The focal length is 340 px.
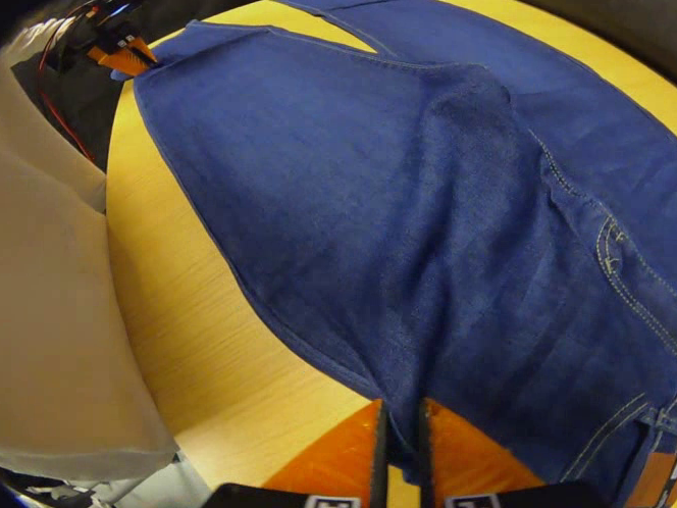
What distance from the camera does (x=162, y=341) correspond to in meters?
0.184

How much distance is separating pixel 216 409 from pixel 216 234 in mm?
119

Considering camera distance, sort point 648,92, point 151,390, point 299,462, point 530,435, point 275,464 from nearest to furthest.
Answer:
1. point 299,462
2. point 530,435
3. point 275,464
4. point 151,390
5. point 648,92

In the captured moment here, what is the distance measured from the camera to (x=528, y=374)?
134mm

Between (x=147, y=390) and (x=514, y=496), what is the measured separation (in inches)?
8.41

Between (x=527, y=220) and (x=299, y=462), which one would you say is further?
(x=527, y=220)

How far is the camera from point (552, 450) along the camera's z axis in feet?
0.369

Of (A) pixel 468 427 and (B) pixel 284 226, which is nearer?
(A) pixel 468 427

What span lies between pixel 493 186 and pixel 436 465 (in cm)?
16.2

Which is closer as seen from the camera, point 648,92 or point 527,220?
point 527,220

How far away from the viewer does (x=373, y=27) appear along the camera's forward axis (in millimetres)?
268

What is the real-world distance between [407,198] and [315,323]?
9.1 cm

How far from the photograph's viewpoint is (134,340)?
188 millimetres

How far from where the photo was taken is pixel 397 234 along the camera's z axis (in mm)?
170

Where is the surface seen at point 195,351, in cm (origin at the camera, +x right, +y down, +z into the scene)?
(-9.0, 6.4, 17.7)

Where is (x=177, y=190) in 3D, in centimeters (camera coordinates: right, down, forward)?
(-12.3, -5.5, 22.2)

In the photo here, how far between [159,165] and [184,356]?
17.2cm

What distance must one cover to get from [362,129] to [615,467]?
29.5cm

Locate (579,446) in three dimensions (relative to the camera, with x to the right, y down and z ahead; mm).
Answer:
(122, 117, 109)

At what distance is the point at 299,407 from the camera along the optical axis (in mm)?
156

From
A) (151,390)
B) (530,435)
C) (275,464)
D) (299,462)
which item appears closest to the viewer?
(299,462)

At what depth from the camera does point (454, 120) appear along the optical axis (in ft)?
0.618

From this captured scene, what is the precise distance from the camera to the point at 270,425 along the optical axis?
155mm
